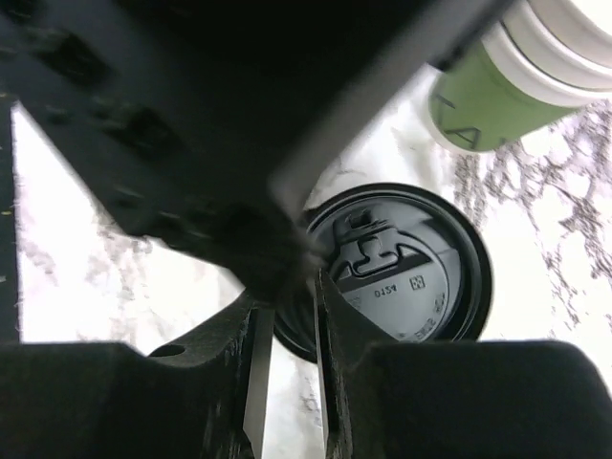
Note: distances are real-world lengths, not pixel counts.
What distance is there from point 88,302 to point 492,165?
0.287 meters

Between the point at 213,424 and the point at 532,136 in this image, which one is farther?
the point at 532,136

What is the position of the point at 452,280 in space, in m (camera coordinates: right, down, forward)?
(0.073, 0.025, 0.191)

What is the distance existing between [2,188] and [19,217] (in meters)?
0.023

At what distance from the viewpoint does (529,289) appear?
25.7cm

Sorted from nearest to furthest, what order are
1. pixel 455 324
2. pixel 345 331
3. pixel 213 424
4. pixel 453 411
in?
pixel 453 411, pixel 213 424, pixel 345 331, pixel 455 324

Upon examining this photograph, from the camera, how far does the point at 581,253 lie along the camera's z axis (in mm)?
264

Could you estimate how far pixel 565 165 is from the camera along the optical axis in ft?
0.901

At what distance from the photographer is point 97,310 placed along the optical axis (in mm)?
231

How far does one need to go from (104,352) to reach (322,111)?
0.033m

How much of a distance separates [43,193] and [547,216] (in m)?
0.344

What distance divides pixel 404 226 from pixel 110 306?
0.184 m

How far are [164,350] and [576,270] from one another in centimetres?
28.6

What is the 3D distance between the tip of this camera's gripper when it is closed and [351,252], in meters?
0.060

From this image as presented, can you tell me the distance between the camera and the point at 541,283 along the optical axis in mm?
258

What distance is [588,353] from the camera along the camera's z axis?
0.253 metres

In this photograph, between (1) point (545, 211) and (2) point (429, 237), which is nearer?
(2) point (429, 237)

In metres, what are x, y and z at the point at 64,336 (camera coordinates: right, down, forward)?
(-0.149, 0.064, 0.227)

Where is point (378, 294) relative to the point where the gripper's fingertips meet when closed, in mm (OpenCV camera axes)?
(42, 13, 45)

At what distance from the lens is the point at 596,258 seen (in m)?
0.265

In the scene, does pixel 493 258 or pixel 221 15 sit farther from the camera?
pixel 493 258

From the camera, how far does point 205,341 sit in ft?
0.267

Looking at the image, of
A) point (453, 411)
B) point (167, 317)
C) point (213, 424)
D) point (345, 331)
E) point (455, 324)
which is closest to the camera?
point (453, 411)

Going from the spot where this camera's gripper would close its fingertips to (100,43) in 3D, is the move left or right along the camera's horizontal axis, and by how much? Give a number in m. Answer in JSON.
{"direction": "left", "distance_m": 0.022}

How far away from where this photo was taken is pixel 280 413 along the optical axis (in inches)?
9.05

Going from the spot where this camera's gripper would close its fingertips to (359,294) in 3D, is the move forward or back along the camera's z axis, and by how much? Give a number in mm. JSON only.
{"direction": "forward", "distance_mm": 47}

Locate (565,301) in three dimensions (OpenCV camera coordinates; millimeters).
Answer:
(178, 49, 257)
